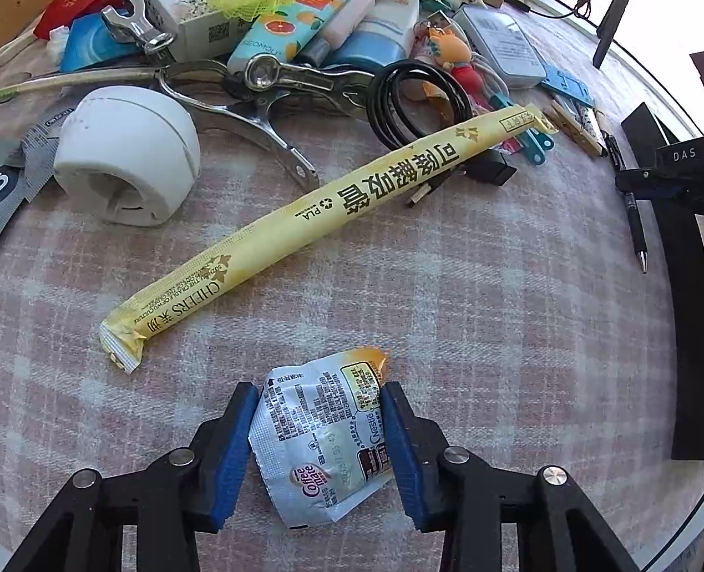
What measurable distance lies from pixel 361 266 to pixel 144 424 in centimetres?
10.9

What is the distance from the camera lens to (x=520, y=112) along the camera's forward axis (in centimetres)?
15.6

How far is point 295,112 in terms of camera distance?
160 mm

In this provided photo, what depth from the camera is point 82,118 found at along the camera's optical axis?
0.277ft

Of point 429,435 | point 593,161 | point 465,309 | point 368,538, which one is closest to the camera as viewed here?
point 429,435

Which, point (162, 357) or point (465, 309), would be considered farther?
point (465, 309)

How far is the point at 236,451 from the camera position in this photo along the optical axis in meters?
0.083

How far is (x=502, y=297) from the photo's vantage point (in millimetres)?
153

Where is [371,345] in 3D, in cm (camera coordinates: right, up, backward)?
(0.8, -2.4, -13.3)

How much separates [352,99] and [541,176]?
12.8 cm

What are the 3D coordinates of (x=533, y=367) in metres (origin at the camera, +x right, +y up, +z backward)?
(0.090, -0.038, -0.147)

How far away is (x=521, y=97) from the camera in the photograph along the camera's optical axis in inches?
8.45

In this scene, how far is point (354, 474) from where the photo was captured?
0.101 meters

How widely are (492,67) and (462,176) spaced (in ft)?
0.332

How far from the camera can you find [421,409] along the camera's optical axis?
13.0cm

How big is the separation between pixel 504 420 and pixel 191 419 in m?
0.133

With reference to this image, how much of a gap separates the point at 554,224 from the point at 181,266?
200mm

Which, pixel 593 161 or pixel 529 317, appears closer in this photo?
pixel 529 317

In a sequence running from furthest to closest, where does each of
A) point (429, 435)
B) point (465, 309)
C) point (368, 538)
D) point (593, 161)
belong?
1. point (593, 161)
2. point (465, 309)
3. point (368, 538)
4. point (429, 435)

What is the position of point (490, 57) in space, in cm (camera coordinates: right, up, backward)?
(10.0, 15.8, -18.2)

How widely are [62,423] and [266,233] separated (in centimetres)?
12.0

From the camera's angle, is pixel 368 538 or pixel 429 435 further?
pixel 368 538

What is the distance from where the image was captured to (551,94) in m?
0.229
